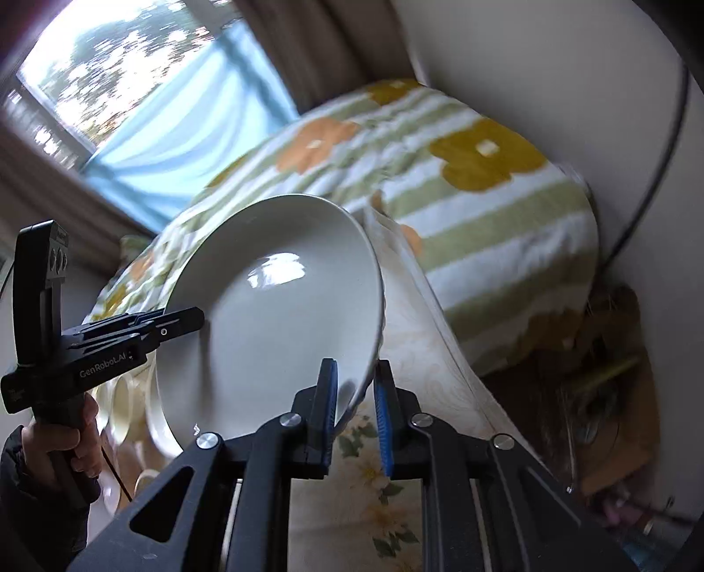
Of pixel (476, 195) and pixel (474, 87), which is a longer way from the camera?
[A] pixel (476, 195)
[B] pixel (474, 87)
B
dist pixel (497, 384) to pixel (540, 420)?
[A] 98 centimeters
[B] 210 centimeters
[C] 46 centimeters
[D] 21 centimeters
D
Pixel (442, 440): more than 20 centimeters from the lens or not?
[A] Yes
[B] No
B
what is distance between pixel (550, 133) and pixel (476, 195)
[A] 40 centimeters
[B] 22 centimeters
A
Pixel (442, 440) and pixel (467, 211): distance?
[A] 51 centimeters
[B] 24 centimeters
A
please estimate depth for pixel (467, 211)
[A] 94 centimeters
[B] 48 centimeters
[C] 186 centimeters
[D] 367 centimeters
B
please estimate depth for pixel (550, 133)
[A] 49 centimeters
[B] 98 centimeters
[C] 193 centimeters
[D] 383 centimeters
A
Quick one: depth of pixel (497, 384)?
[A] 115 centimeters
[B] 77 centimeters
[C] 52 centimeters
B
